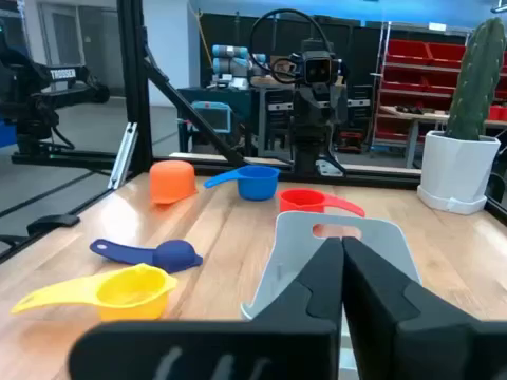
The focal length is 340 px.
Is the red measuring cup less than 30in away from the gripper tips or not? Answer: yep
